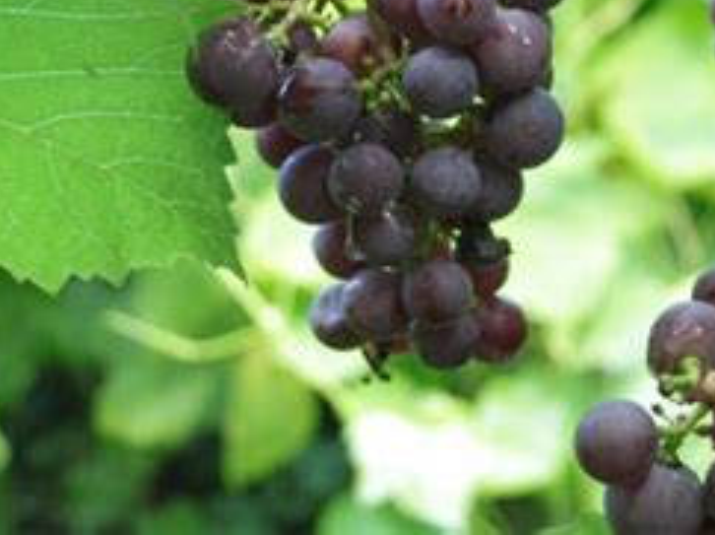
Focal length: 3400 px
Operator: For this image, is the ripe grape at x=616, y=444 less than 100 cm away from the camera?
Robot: yes
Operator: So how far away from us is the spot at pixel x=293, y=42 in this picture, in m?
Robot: 0.633 m or so.
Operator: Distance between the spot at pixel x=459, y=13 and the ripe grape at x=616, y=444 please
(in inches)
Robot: It comes to 3.3 in.
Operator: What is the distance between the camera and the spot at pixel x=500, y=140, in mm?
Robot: I'd estimate 640 mm.
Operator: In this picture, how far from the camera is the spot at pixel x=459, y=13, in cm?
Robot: It's about 61.8 cm away.
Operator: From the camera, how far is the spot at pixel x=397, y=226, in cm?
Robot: It's about 64.2 cm away.
